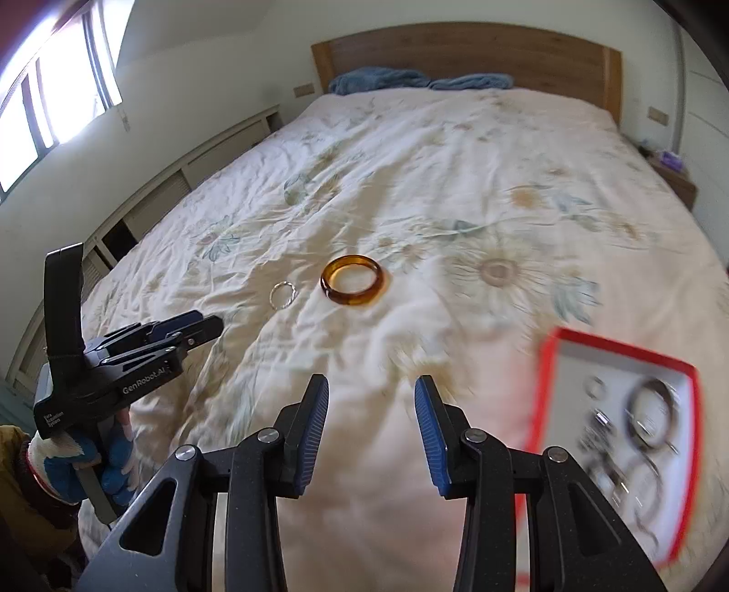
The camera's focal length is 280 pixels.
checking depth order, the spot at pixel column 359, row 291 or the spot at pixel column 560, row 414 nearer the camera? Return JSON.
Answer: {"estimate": "spot at pixel column 560, row 414"}
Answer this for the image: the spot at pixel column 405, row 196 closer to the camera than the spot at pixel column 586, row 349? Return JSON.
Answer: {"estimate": false}
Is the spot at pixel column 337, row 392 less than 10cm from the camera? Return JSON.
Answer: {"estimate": false}
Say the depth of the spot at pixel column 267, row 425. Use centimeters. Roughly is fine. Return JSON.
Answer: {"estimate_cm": 24}
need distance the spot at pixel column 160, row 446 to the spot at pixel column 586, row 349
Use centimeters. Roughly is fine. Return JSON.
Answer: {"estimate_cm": 46}
